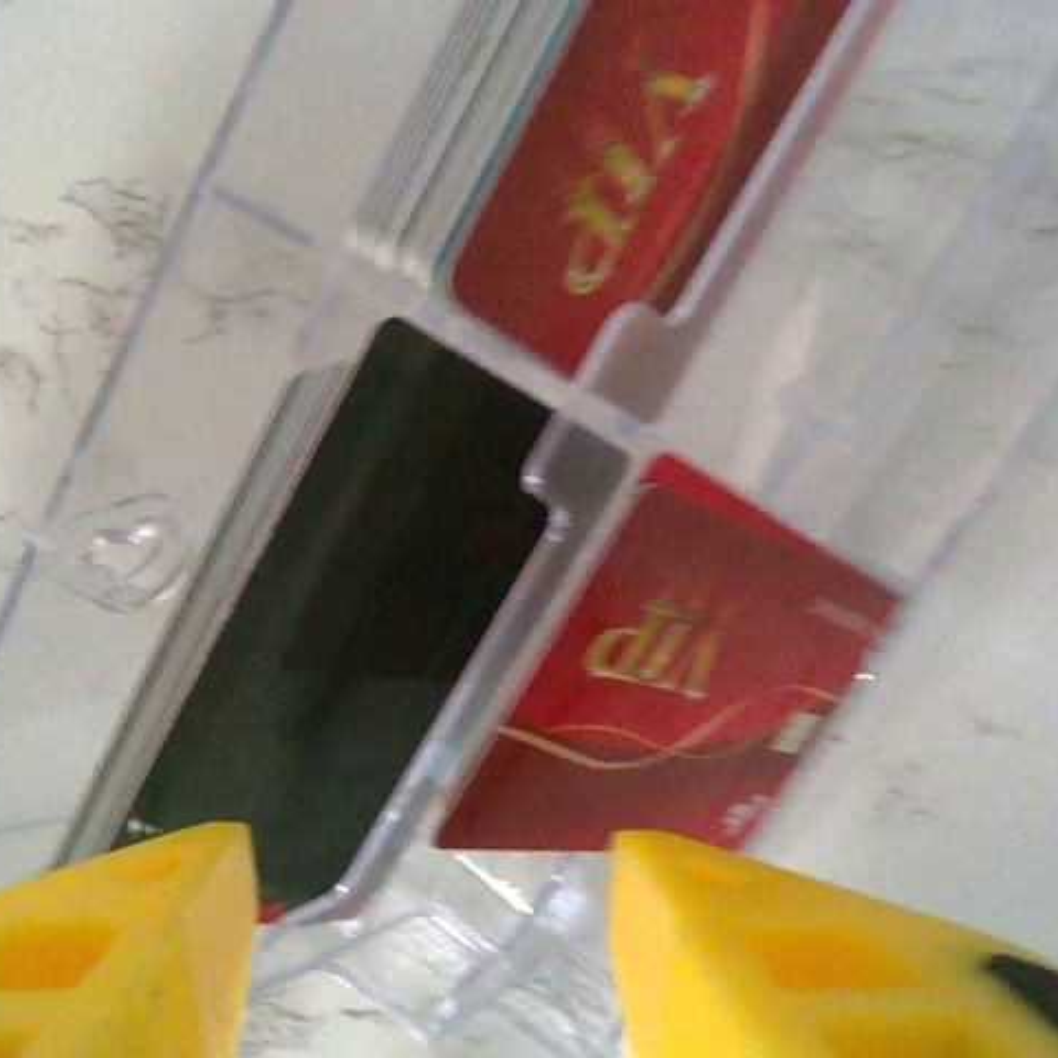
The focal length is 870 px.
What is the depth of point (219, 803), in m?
0.112
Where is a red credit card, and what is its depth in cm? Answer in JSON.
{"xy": [719, 633], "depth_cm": 12.3}
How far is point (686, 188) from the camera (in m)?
0.108
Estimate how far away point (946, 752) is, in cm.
15.5
